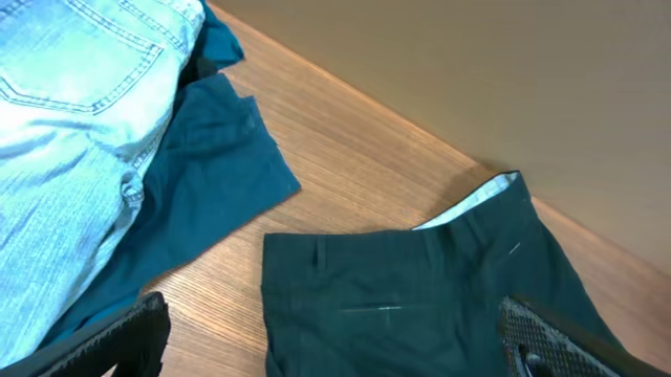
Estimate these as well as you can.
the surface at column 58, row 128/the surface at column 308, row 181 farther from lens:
the surface at column 308, row 181
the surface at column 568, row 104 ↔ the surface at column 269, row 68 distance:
15.3 inches
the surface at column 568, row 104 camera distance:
16.0 inches
